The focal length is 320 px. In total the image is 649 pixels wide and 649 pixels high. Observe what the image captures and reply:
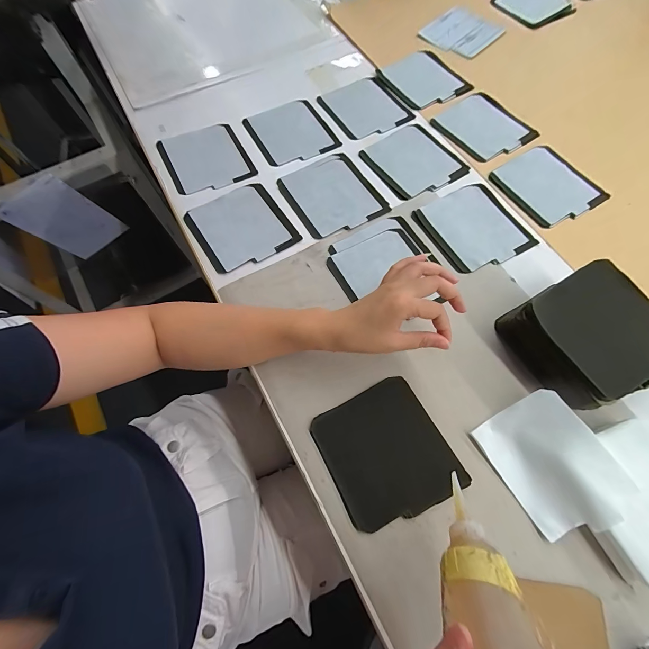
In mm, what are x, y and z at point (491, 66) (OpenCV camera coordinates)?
(317, -490, 600)

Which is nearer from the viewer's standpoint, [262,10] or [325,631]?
[325,631]

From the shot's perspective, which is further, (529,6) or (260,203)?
(529,6)

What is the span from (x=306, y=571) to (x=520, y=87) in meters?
0.885

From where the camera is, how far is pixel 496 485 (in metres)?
0.348

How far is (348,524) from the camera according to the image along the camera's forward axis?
0.335 metres

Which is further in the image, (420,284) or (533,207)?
(533,207)

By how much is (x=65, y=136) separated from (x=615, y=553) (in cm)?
190.0

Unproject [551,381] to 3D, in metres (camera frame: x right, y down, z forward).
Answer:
(0.276, 0.069, 0.384)

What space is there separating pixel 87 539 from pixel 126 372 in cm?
16.0

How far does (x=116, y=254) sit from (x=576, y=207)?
1.247 meters

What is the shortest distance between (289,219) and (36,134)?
1463 millimetres

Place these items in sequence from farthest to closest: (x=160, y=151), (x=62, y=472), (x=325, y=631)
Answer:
(x=160, y=151) > (x=325, y=631) > (x=62, y=472)

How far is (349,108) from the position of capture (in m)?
0.565

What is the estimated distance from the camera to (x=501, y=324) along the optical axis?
0.407m

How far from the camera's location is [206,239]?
0.457 m

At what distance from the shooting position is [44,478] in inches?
8.49

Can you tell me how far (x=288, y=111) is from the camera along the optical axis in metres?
0.562

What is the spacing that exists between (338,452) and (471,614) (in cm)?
17.1

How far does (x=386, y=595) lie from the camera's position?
12.29 inches

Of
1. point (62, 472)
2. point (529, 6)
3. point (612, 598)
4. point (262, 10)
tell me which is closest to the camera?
point (62, 472)

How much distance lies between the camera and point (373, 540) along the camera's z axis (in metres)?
0.329

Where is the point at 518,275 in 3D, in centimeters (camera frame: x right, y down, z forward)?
(27.2, -6.9, 44.3)
